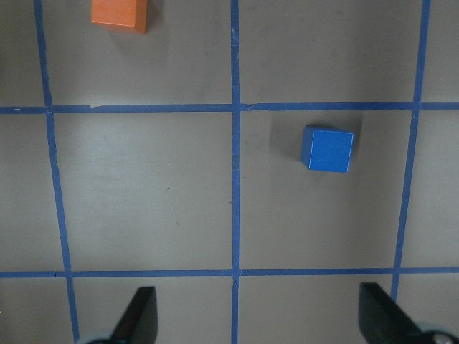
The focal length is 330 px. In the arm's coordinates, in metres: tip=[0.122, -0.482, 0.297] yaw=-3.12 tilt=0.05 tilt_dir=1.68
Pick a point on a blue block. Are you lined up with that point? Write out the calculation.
Blue block: pixel (327, 146)
Spot straight below the gripper: (239, 179)
Gap right in the picture ~ 0.106 m
Gap up in the picture ~ 0.046 m
Picture right, in the arm's axes = (cos(yaw), sin(yaw)) = (cos(-3.12), sin(-3.12)) = (-1.000, -0.022)
Picture up, in the arm's axes = (-sin(yaw), cos(yaw)) = (0.022, -1.000)
Move = gap right * picture right + gap up * picture up = 0.106 * (-1.000, -0.022) + 0.046 * (0.022, -1.000) = (-0.105, -0.048) m
Goal = tip + move = (0.122, -0.482) + (-0.105, -0.048) = (0.017, -0.530) m
Length of the move = sqrt((-0.105)**2 + (-0.048)**2) = 0.115 m
Lined up (within 0.02 m)? 0.115 >= 0.02, so no
